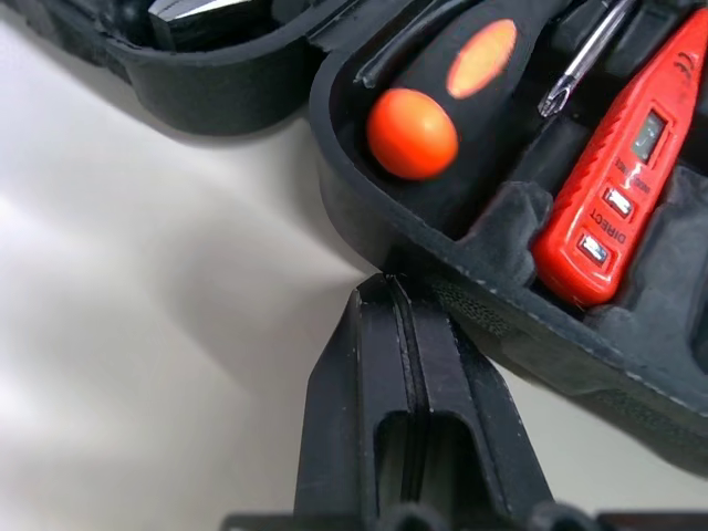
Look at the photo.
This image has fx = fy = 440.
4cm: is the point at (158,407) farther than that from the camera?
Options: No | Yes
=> Yes
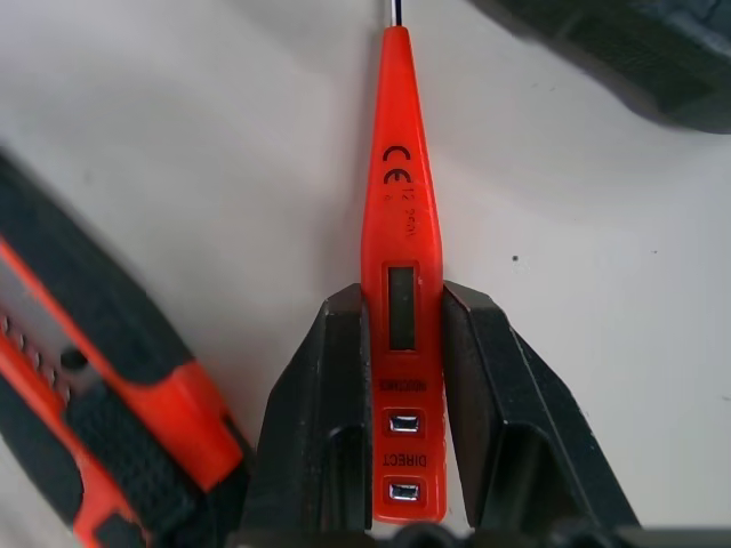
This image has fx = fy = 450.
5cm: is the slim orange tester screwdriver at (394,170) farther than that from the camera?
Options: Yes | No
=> Yes
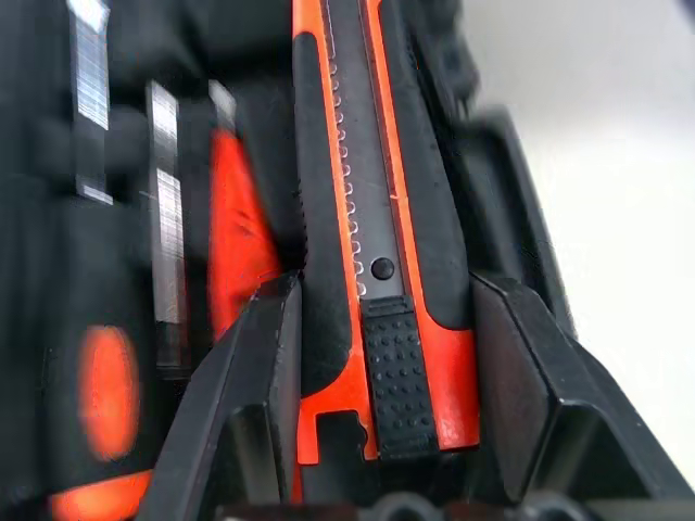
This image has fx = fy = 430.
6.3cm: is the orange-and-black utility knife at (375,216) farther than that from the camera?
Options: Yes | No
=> Yes
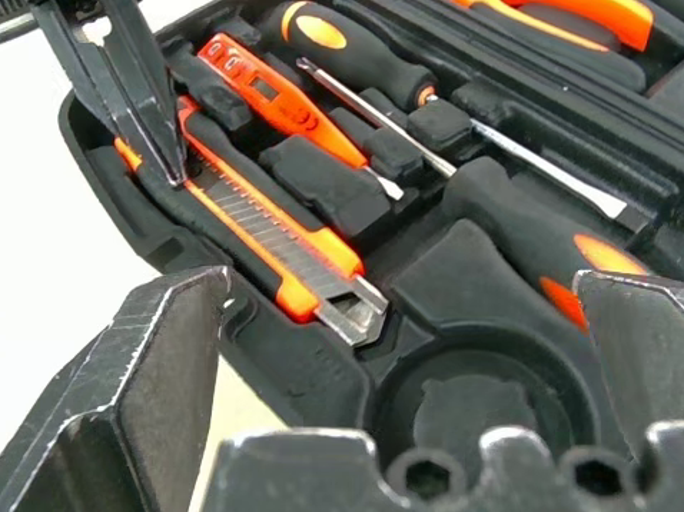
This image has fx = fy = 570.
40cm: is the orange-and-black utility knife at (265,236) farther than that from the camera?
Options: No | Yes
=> No
